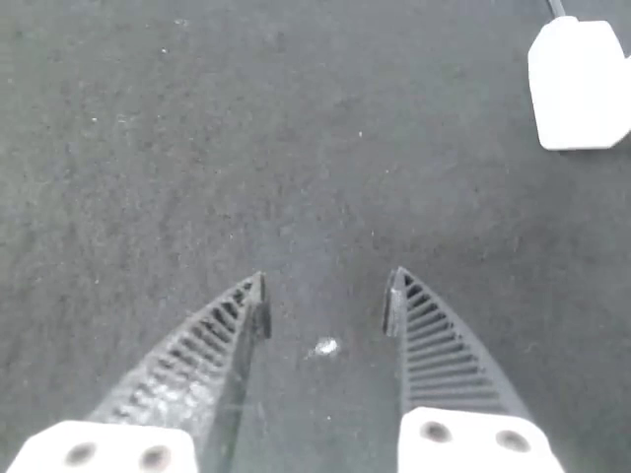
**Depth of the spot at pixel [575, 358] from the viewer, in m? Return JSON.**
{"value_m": 0.155}

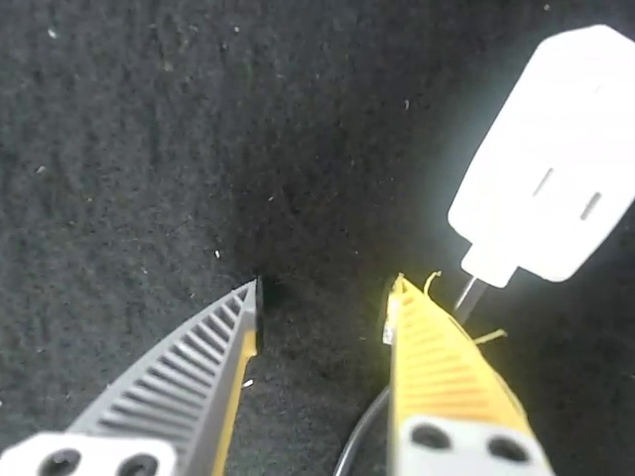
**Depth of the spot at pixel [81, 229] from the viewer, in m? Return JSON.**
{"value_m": 0.120}

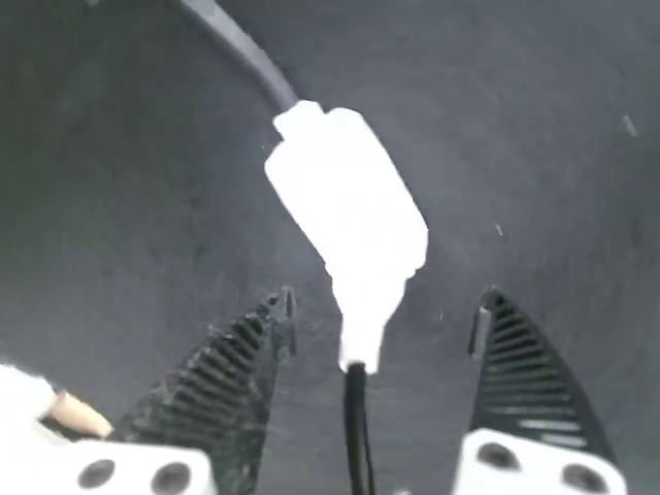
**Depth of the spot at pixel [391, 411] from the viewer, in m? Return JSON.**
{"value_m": 0.207}

